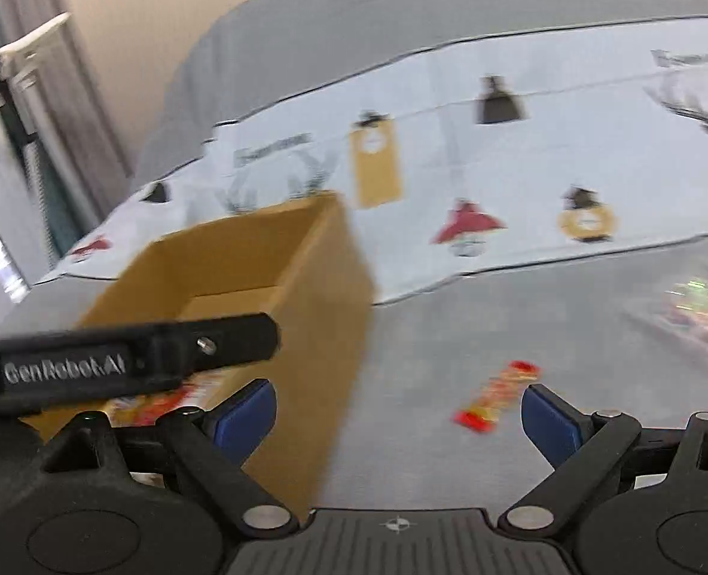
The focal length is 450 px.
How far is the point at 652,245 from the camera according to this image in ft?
1.253

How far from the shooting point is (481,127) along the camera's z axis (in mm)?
503

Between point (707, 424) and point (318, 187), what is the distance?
545 mm

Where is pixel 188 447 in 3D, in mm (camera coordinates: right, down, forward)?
(-34, 31, 81)

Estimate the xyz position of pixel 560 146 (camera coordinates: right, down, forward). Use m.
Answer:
(0.238, -0.167, 0.467)

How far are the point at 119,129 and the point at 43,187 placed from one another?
347mm

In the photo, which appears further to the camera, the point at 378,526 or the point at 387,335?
the point at 387,335

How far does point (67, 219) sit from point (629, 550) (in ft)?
3.775

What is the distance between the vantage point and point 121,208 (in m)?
0.683

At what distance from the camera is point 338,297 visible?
0.411 meters

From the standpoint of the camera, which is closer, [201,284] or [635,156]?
[635,156]

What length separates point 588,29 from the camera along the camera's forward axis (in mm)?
458

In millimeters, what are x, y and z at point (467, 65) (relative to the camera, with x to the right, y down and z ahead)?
(139, -287, 513)

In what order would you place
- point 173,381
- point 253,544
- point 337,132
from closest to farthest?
point 253,544, point 173,381, point 337,132

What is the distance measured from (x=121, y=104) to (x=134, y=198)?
54.1cm

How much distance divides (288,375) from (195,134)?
0.582 m

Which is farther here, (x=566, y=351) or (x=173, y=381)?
(x=566, y=351)

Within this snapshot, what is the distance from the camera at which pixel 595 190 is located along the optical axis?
1.434ft

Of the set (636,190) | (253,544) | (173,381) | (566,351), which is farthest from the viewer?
(636,190)

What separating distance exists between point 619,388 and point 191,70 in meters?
0.841

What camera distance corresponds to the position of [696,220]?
372mm

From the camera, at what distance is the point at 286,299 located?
33.0 cm

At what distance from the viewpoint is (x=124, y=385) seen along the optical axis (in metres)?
0.131
